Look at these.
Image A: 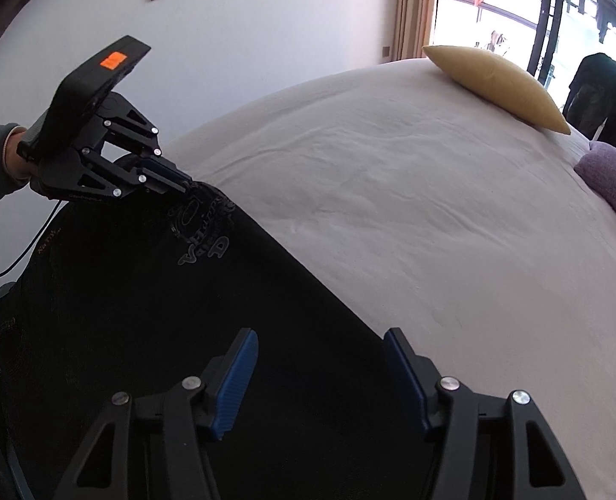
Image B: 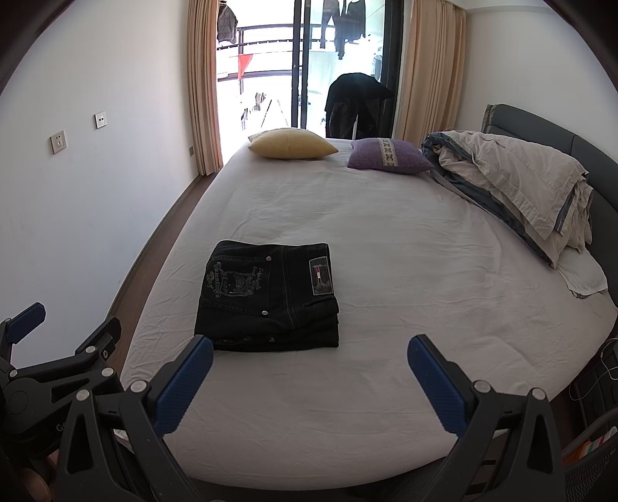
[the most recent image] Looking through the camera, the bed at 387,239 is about 59 cm away.
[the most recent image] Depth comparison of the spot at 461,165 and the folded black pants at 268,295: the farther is the spot at 461,165.
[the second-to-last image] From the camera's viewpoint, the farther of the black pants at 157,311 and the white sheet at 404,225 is the white sheet.
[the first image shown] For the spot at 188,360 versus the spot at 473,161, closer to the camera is the spot at 188,360.
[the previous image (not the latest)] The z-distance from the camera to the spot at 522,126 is 43 cm.
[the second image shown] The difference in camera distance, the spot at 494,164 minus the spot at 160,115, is -52 cm.
